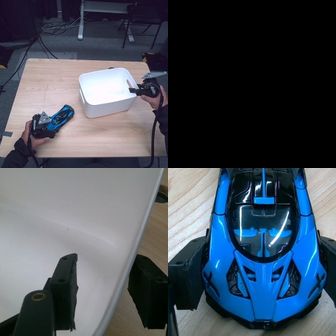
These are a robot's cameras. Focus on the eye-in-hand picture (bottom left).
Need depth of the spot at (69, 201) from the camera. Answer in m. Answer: 0.25 meters.
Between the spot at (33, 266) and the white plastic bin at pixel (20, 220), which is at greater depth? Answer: The white plastic bin at pixel (20, 220).
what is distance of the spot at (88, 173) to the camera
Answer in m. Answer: 0.21 meters.
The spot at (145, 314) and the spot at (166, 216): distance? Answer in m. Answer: 0.25 meters.
